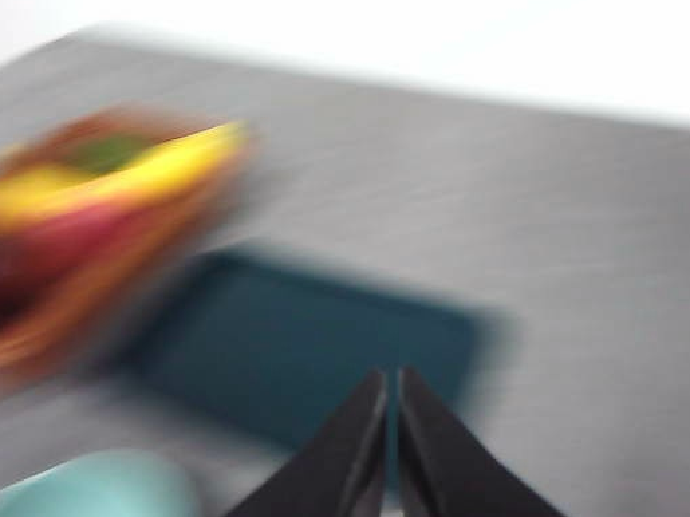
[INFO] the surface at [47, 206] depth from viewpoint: 511 millimeters.
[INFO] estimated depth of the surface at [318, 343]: 465 millimeters.
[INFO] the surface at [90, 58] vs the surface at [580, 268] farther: The surface at [90, 58].
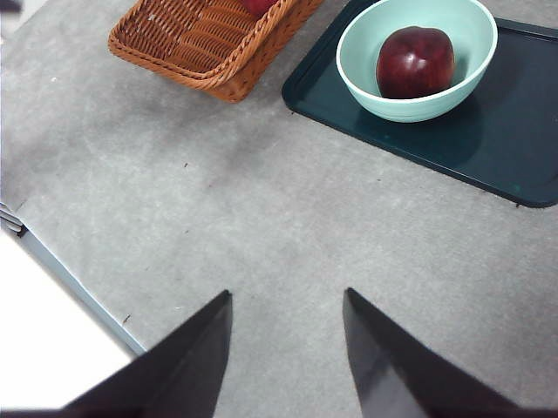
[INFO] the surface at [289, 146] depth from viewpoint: 377 millimeters.
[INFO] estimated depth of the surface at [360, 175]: 339 millimeters.
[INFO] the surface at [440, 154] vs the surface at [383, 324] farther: The surface at [440, 154].
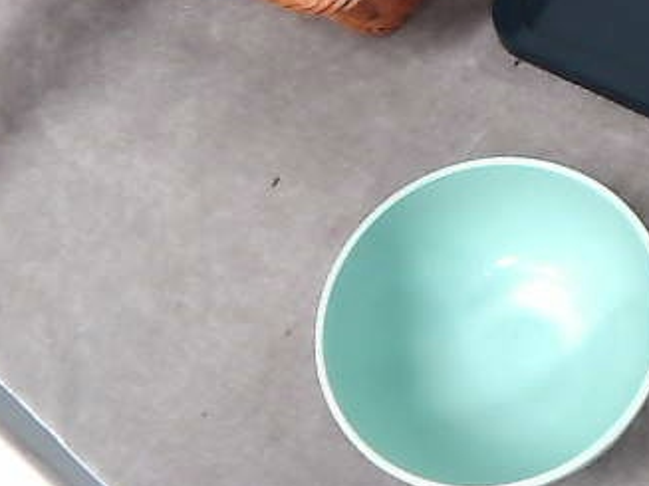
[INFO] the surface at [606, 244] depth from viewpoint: 319 millimeters.
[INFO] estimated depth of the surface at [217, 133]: 451 millimeters.
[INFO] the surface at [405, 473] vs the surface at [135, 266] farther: The surface at [135, 266].
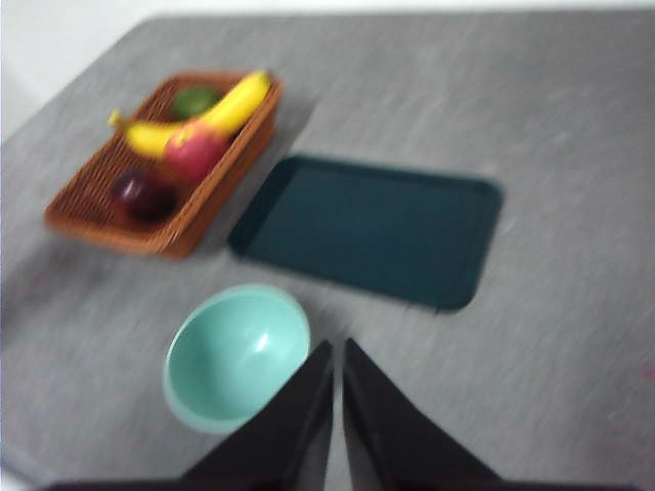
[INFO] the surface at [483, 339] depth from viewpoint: 385 millimeters.
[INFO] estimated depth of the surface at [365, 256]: 459 millimeters.
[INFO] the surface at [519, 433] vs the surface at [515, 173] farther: The surface at [515, 173].
